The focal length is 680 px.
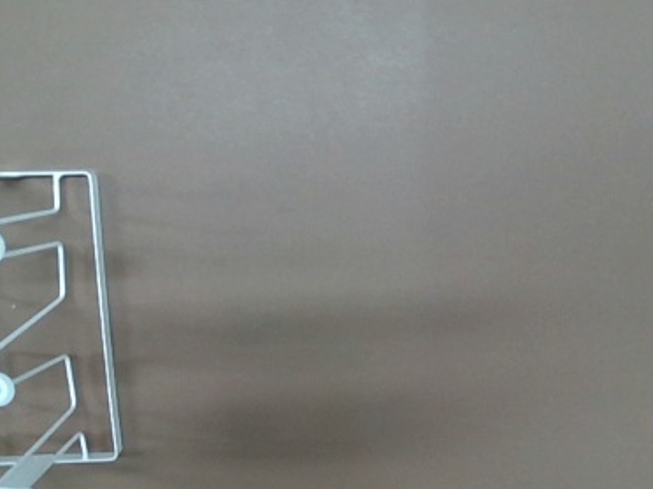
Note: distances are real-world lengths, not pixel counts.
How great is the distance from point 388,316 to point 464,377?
7.7cm

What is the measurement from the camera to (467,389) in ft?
1.728

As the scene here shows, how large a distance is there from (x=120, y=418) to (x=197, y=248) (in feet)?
0.492

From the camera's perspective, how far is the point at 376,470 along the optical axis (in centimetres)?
53.3

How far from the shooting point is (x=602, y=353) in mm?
526

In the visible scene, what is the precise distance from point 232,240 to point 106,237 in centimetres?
9.5

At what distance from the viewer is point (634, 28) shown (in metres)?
0.500

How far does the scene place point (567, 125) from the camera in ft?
1.661

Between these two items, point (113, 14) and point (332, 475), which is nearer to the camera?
point (113, 14)

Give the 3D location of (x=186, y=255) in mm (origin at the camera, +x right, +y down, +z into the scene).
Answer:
(-105, 8, 512)

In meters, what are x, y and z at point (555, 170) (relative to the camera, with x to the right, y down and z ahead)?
(0.169, -0.054, 0.509)

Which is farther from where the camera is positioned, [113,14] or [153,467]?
[153,467]

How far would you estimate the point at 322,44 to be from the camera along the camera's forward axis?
0.497 meters

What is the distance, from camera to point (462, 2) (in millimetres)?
495

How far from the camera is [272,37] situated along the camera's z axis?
49.6 cm

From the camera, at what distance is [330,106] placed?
1.646 ft

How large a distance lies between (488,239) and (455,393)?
12.3cm

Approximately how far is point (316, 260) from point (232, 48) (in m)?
0.165

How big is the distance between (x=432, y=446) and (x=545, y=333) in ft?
0.407

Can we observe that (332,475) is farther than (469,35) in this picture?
Yes

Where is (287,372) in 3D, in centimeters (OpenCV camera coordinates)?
(-3.1, 10.0, 52.3)
